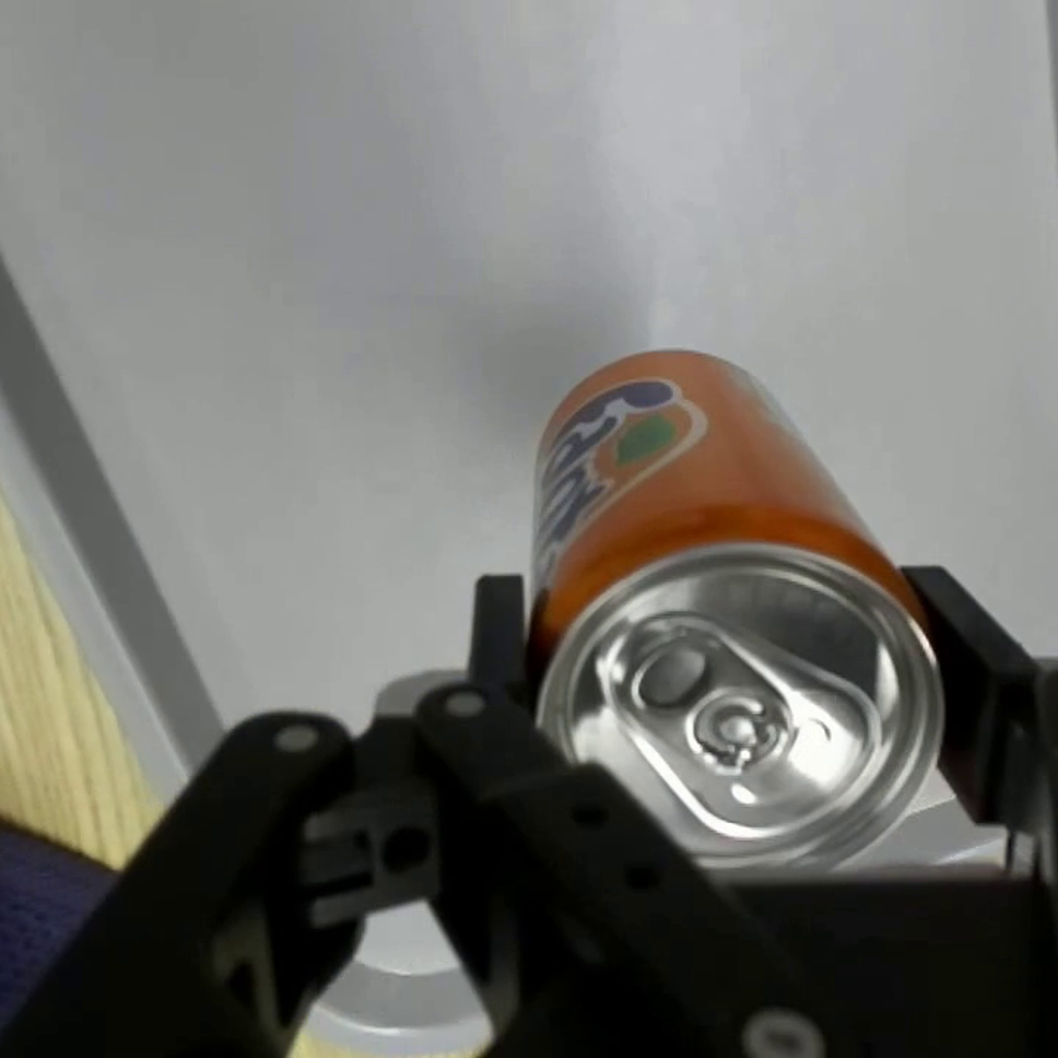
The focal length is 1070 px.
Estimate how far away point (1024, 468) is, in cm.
31.8
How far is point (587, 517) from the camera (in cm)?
15.7
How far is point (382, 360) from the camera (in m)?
0.280
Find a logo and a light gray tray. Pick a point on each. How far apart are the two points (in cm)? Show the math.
Logo: at (639, 423), depth ~ 17.8 cm
Light gray tray: at (279, 229), depth ~ 26.5 cm
Gap across the image ~ 9.6 cm
Depth gap = 26.5 - 17.8 = 8.7 cm
Distance = sqrt(gap across the image**2 + depth gap**2) = sqrt(9.6**2 + 8.7**2) = 13.0 cm
